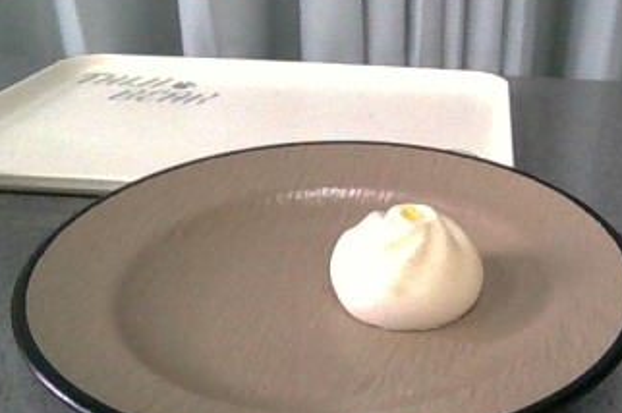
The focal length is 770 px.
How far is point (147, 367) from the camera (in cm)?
24.4
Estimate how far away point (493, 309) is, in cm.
29.6
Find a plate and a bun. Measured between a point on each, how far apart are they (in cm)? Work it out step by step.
Plate: at (186, 340), depth ≈ 28.0 cm
Bun: at (406, 265), depth ≈ 27.4 cm
Difference in the image plane ≈ 8.4 cm
Depth difference = 28.0 - 27.4 = 0.6 cm
Straight-line distance = √(difference in the image plane² + depth difference²) = √(8.4² + 0.6²) = 8.4 cm
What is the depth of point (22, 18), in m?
0.761
